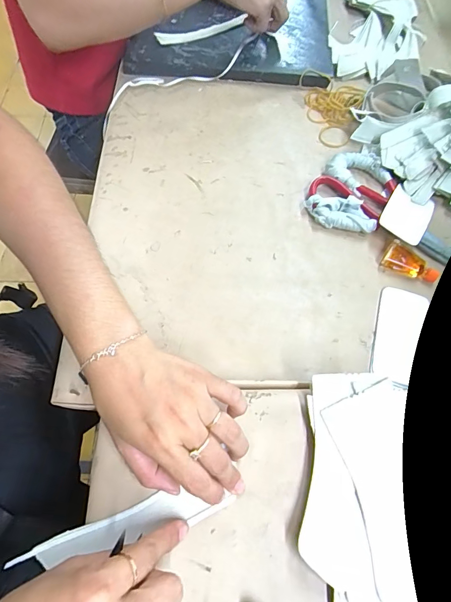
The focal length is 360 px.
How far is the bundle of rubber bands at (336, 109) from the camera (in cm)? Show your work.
Edge pixels: (299, 78), (362, 102)
Physical size: about 9.6 cm
Size in the image = sqrt((362 - 299)^2 + (102 - 78)^2) = 67 px
Depth = focal length * physical size / size in the image = 360 * 9.6 / 67 = 51.6 cm
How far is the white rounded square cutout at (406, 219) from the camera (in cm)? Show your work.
Edge pixels: (430, 200), (407, 244)
Physical size: about 6.0 cm
Size in the image = sqrt((430 - 407)^2 + (244 - 200)^2) = 50 px
Depth = focal length * physical size / size in the image = 360 * 6.0 / 50 = 43.2 cm
